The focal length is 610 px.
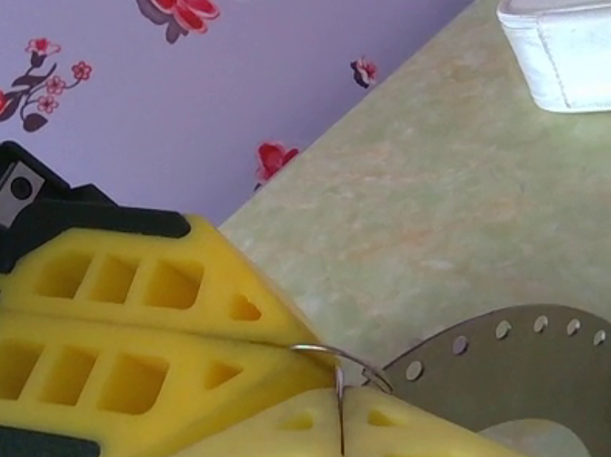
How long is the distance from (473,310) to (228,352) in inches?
12.24

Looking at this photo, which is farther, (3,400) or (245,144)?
(245,144)

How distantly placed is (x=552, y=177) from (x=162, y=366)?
0.394 metres

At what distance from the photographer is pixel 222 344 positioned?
103 millimetres

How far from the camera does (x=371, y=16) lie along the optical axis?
2.611 feet

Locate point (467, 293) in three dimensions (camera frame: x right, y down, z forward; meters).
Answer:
(0.108, 0.043, 0.400)

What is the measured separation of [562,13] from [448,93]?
0.653 feet

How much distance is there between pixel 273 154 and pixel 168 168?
0.138 metres

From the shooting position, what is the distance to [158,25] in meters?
0.680

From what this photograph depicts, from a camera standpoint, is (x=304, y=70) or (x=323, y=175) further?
(x=304, y=70)

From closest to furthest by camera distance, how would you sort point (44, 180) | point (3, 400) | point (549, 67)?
point (3, 400)
point (44, 180)
point (549, 67)

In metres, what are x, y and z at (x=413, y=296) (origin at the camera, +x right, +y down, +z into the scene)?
(0.076, 0.047, 0.426)

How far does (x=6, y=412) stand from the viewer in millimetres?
103

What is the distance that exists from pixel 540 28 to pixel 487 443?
432 millimetres

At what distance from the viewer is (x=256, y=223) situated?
0.631m

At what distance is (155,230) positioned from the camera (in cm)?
12.0

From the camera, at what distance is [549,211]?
0.413m

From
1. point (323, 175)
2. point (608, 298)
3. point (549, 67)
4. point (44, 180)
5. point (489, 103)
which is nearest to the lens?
point (44, 180)

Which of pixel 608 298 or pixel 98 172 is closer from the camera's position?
pixel 608 298

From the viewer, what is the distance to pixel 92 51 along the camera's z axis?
65.6 centimetres

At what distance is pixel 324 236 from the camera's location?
545mm

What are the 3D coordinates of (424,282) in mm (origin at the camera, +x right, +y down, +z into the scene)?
(85, 38, 431)

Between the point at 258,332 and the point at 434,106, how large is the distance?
547 mm
